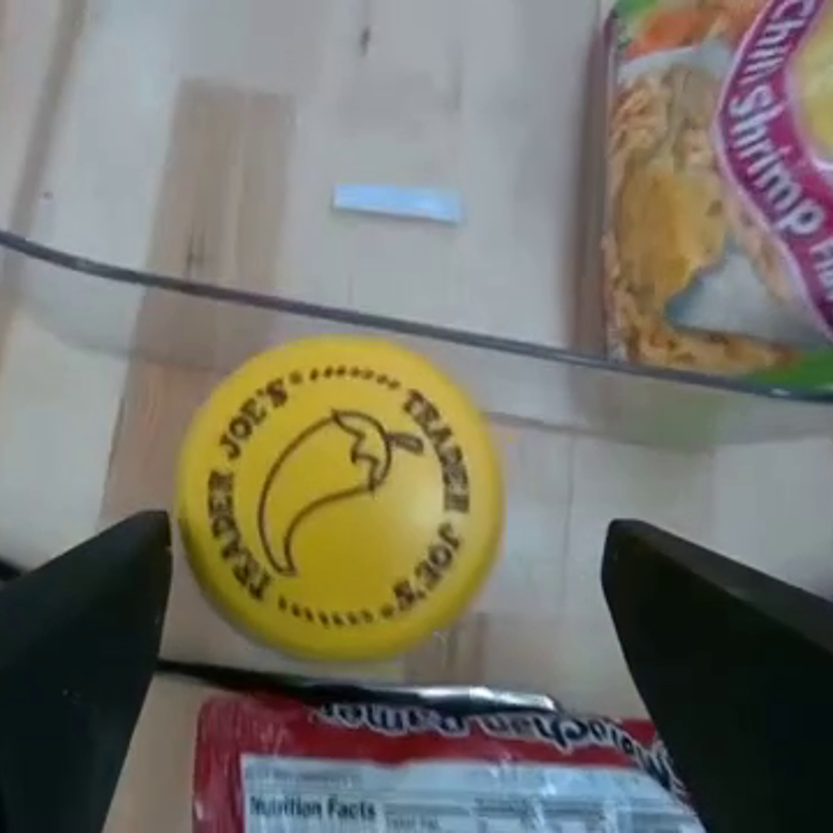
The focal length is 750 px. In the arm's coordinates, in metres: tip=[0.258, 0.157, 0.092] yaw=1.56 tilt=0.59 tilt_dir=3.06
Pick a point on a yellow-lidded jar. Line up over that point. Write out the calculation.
Yellow-lidded jar: at (338, 496)
Where the gripper would land: (393, 546)
Gap right in the image ≈ -0.008 m
Gap up in the image ≈ 0.007 m
Image right, in the arm's axes = (cos(yaw), sin(yaw)) = (cos(1.56), sin(1.56)) = (0.011, 1.000)
Image up, in the arm's axes = (-sin(yaw), cos(yaw)) = (-1.000, 0.011)
Move = gap right * image right + gap up * image up = -0.008 * (0.011, 1.000) + 0.007 * (-1.000, 0.011) = (-0.007, -0.008) m
Goal = tip + move = (0.258, 0.157) + (-0.007, -0.008) = (0.251, 0.149) m
Distance to move = sqrt((-0.007)^2 + (-0.008)^2) = 0.011 m
Lined up to begin with (within 0.02 m)? 0.011 < 0.02, so yes
